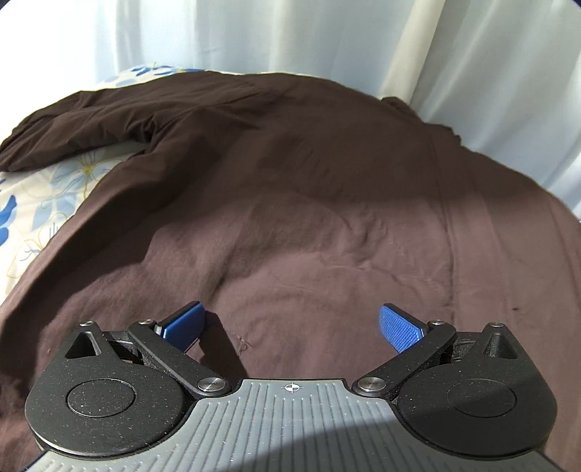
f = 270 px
(1) Please determine whether the spot at (479, 128) is closer to the camera than the spot at (373, 27). Yes or no?
Solution: no
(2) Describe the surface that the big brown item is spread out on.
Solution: It is spread on a light fabric with a blue floral print.
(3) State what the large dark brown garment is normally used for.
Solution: wearing as clothing
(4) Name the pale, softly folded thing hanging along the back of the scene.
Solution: a curtain
(5) Tell me which of the large dark brown garment @ (291, 189) and the spot at (293, 23) is more distant from the lens.
Solution: the spot at (293, 23)
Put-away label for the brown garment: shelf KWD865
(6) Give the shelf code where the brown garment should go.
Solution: KWD865
